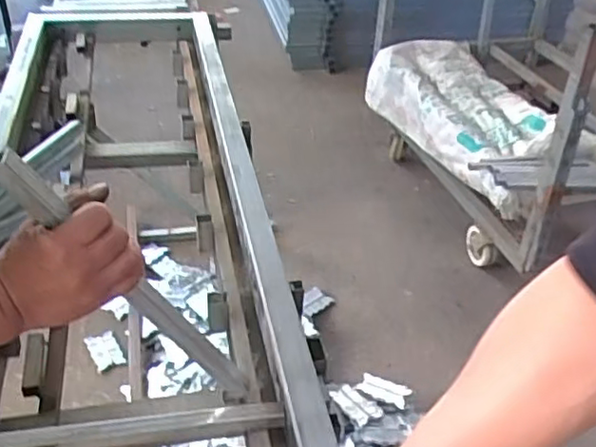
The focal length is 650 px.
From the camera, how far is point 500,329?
0.44m

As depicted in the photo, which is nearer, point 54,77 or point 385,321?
point 54,77

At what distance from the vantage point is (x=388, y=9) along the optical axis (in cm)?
281.4

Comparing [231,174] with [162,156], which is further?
[162,156]

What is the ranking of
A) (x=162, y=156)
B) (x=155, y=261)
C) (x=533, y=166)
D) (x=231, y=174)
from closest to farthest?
(x=231, y=174)
(x=162, y=156)
(x=533, y=166)
(x=155, y=261)

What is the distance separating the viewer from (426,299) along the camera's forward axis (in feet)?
7.21

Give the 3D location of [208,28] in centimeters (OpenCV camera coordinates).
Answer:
(-22.2, -48.6, 161.8)

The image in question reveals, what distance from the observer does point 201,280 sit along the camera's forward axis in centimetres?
215.4

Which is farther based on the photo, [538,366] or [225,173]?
[225,173]

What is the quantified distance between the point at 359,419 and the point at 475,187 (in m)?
0.92

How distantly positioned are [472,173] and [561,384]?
1734mm

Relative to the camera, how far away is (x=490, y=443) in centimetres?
43.0

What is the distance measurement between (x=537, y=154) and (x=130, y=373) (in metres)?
1.42

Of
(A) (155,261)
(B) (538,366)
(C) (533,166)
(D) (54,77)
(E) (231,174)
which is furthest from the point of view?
(A) (155,261)

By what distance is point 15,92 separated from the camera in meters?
1.27

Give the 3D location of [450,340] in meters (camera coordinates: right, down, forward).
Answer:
(0.470, 0.360, 2.030)

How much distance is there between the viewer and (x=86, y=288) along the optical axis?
1.726ft

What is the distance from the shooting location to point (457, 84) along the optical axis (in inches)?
101.20

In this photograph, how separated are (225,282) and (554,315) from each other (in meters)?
0.56

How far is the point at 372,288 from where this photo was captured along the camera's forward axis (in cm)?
219.7

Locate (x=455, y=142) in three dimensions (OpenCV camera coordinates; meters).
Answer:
(0.553, -0.285, 2.306)

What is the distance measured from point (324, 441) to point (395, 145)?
2313mm

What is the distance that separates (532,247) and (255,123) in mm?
1440
